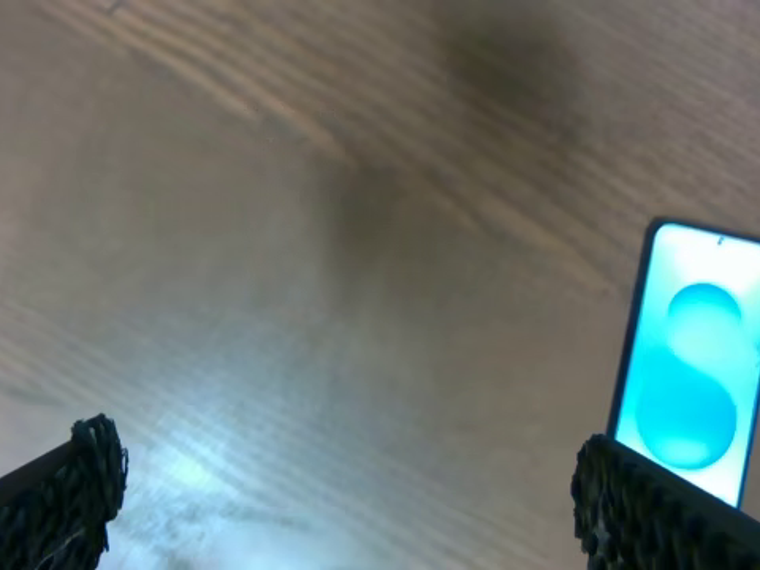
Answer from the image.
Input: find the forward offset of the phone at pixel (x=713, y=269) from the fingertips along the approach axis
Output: 185 millimetres
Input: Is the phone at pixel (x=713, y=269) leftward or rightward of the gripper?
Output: Right
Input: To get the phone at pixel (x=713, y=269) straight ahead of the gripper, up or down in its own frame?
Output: Down
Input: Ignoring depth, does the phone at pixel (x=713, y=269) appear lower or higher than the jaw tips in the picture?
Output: Higher
